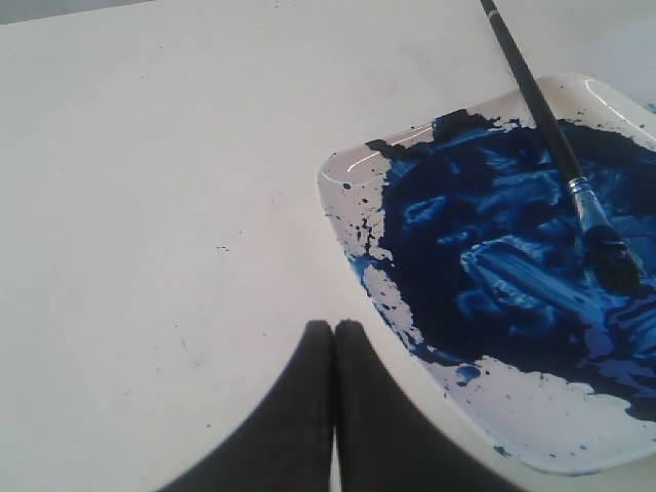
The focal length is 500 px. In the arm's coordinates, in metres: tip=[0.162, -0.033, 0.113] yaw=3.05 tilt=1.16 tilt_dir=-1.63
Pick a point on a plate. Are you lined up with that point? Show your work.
Plate: pixel (354, 165)
Spot straight below the gripper: below the picture
Error right in the picture ≈ 0.010 m
Error up in the picture ≈ 0.183 m
Picture right, in the arm's axes = (cos(yaw), sin(yaw)) = (cos(3.05), sin(3.05)) = (-0.996, 0.091)
Picture up, in the arm's axes = (-sin(yaw), cos(yaw)) = (-0.091, -0.996)
Move = error right × picture right + error up × picture up = 0.010 × (-0.996, 0.091) + 0.183 × (-0.091, -0.996) = (-0.027, -0.181) m
New position = tip + move = (0.162, -0.033) + (-0.027, -0.181) = (0.135, -0.214) m
Distance to move = √((-0.027)² + (-0.181)²) = 0.183 m
Lined up (within 0.02 m)? 0.183 ≥ 0.02, so no
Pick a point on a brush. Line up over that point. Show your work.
Brush: pixel (543, 114)
Spot straight below the gripper: below the picture
Error right in the picture ≈ 0.133 m
Error up in the picture ≈ 0.221 m
Picture right, in the arm's axes = (cos(yaw), sin(yaw)) = (cos(3.05), sin(3.05)) = (-0.996, 0.091)
Picture up, in the arm's axes = (-sin(yaw), cos(yaw)) = (-0.091, -0.996)
Move = error right × picture right + error up × picture up = 0.133 × (-0.996, 0.091) + 0.221 × (-0.091, -0.996) = (-0.153, -0.208) m
New position = tip + move = (0.162, -0.033) + (-0.153, -0.208) = (0.009, -0.241) m
Distance to move = √((-0.153)² + (-0.208)²) = 0.258 m
Lined up before the move (within 0.02 m)? 0.258 ≥ 0.02, so no
